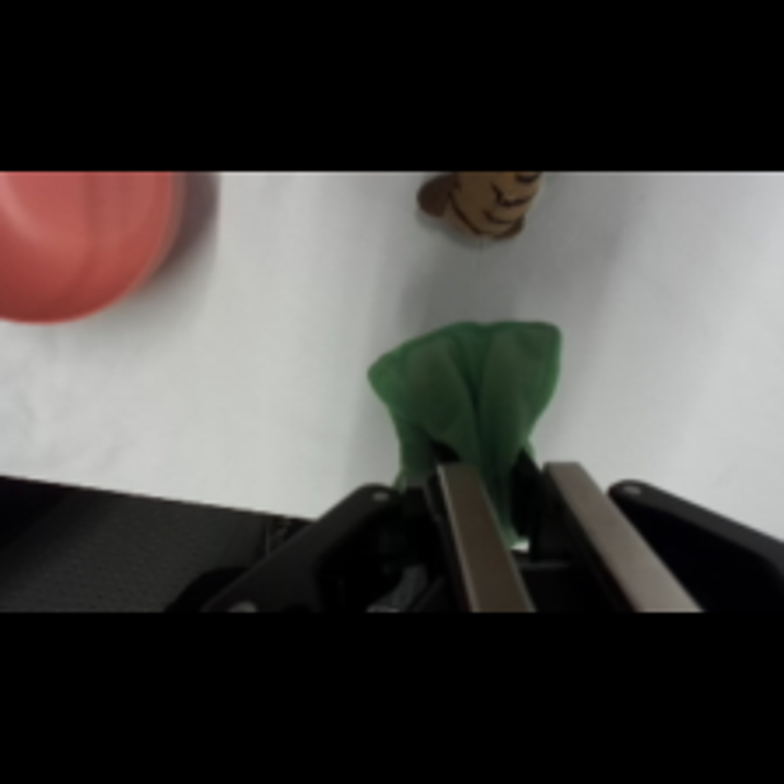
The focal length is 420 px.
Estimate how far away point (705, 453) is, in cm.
32.9
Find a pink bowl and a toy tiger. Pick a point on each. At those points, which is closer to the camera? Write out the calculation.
Pink bowl: pixel (71, 243), depth ≈ 26.7 cm
Toy tiger: pixel (495, 204), depth ≈ 21.6 cm
Compare the depths: 21.6 < 26.7
Closer: toy tiger
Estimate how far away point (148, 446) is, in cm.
32.2
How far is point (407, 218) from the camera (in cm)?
26.9
